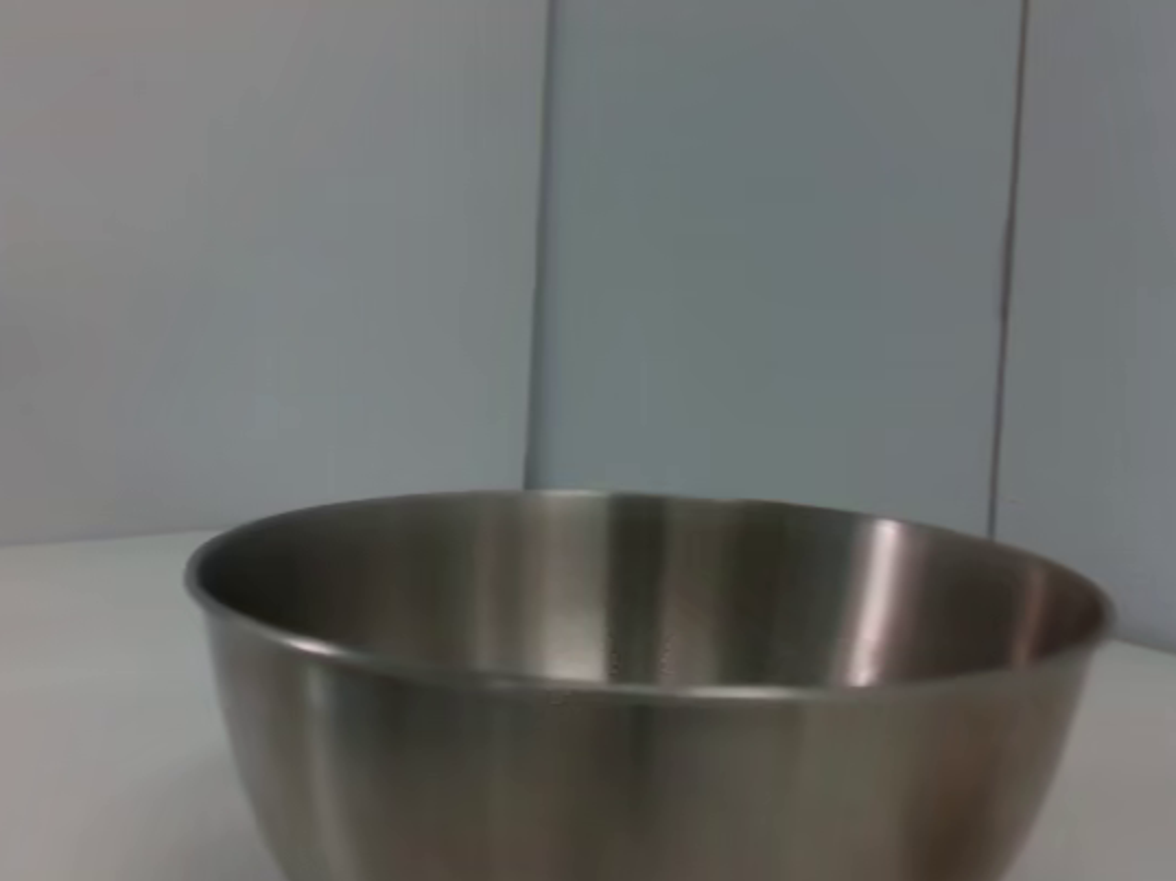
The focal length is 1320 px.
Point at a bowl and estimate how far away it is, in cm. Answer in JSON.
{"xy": [508, 705], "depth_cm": 24.7}
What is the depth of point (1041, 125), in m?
0.699
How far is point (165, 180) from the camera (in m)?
0.815
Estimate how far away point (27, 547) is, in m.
0.798
